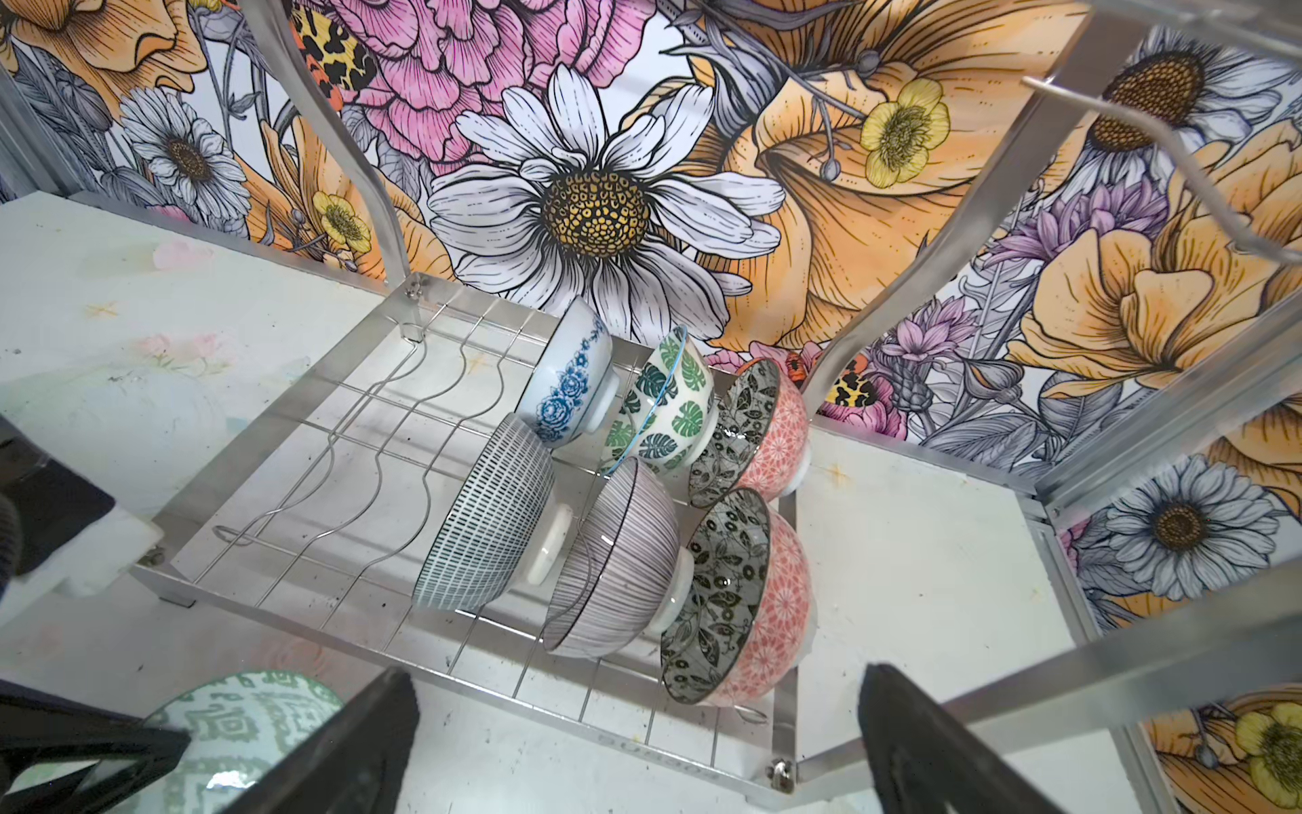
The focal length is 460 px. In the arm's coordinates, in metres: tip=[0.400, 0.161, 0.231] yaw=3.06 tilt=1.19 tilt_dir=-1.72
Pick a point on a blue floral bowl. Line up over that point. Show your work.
Blue floral bowl: at (571, 388)
Going straight down, the gripper lands at: (568, 798)
Error right in the picture ≈ -0.022 m
Error up in the picture ≈ 0.198 m
Picture right, in the arm's axes = (cos(yaw), sin(yaw)) = (cos(3.06), sin(3.06)) = (-0.997, 0.082)
Picture up, in the arm's axes = (-sin(yaw), cos(yaw)) = (-0.082, -0.997)
Move = error right × picture right + error up × picture up = -0.022 × (-0.997, 0.082) + 0.198 × (-0.082, -0.997) = (0.006, -0.199) m
Goal = tip + move = (0.400, 0.161) + (0.006, -0.199) = (0.406, -0.038) m
Length of the move = √(0.006² + (-0.199)²) = 0.199 m
Lined up already (within 0.02 m)? 0.199 ≥ 0.02, so no
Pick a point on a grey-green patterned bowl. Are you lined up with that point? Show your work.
Grey-green patterned bowl: at (662, 428)
Going straight down, the gripper lands at: (568, 798)
Error right in the picture ≈ 0.039 m
Error up in the picture ≈ 0.174 m
Picture right, in the arm's axes = (cos(yaw), sin(yaw)) = (cos(3.06), sin(3.06)) = (-0.997, 0.082)
Picture up, in the arm's axes = (-sin(yaw), cos(yaw)) = (-0.082, -0.997)
Move = error right × picture right + error up × picture up = 0.039 × (-0.997, 0.082) + 0.174 × (-0.082, -0.997) = (-0.053, -0.170) m
Goal = tip + move = (0.400, 0.161) + (-0.053, -0.170) = (0.347, -0.009) m
Length of the move = √((-0.053)² + (-0.170)²) = 0.178 m
Lined up (within 0.02 m)? 0.178 ≥ 0.02, so no
